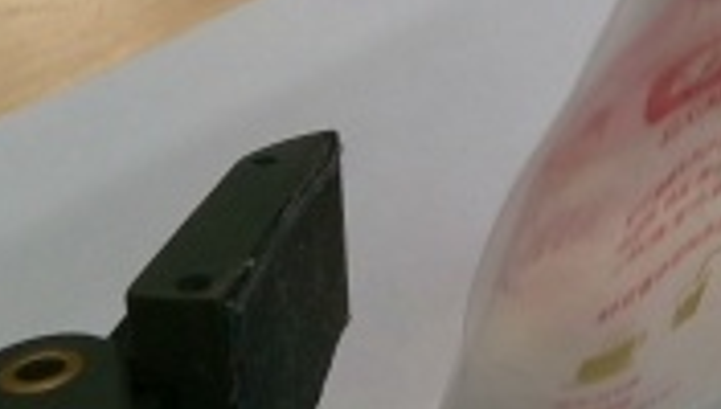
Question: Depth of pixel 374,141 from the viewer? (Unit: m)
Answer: approx. 0.290 m

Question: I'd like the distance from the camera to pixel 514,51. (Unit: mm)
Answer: approx. 315 mm

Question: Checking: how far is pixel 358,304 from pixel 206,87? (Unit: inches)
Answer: approx. 3.7 in

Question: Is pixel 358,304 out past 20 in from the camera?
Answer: no

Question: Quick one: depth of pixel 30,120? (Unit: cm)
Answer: approx. 29.1 cm

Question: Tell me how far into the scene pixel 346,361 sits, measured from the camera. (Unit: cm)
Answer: approx. 24.9 cm

